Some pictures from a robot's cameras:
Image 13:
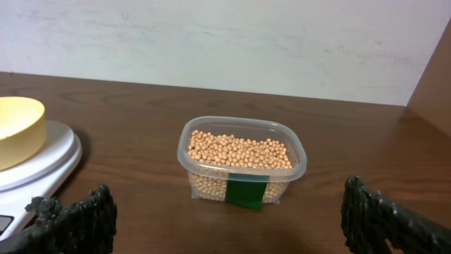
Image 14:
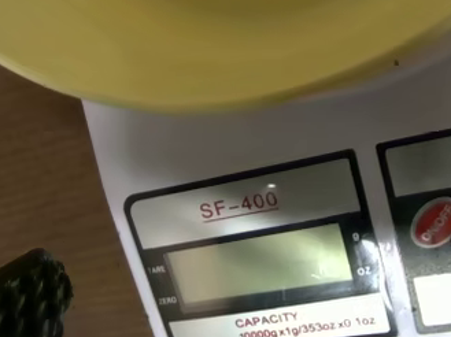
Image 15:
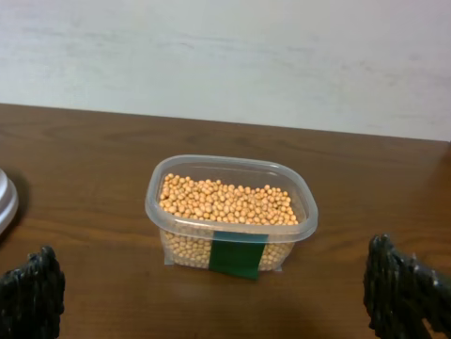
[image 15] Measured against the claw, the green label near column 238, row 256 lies right.
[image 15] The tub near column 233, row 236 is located 16.2 cm from the end effector's fingertips.
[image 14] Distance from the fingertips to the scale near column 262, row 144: 3.6 cm.
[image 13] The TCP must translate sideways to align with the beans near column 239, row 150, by 2.0 cm to the right.
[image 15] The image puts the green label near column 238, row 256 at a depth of 27.8 cm.
